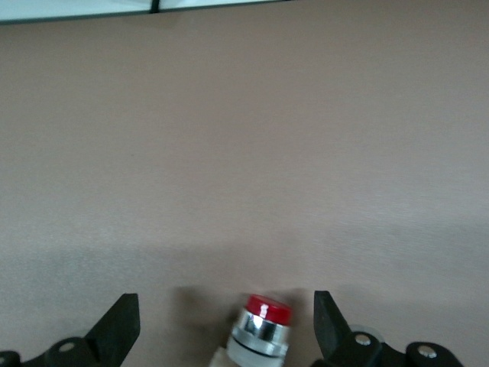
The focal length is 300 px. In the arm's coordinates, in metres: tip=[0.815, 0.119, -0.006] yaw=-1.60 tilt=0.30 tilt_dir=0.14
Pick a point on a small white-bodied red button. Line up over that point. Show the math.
Small white-bodied red button: pixel (260, 332)
Where the gripper would land: (228, 298)
Gap right in the image ≈ 0.017 m
Gap up in the image ≈ -0.012 m
Image right, in the arm's axes = (cos(yaw), sin(yaw)) = (cos(-1.60), sin(-1.60)) = (-0.029, -1.000)
Image up, in the arm's axes = (-sin(yaw), cos(yaw)) = (1.000, -0.029)
Move = gap right · image right + gap up · image up = 0.017 · (-0.029, -1.000) + (-0.012) · (1.000, -0.029) = (-0.012, -0.017) m
Goal = tip + move = (0.815, 0.119) + (-0.012, -0.017) = (0.803, 0.102) m
Distance to move = √((-0.012)² + (-0.017)²) = 0.021 m
Lined up to begin with (within 0.02 m)? 0.021 ≥ 0.02, so no
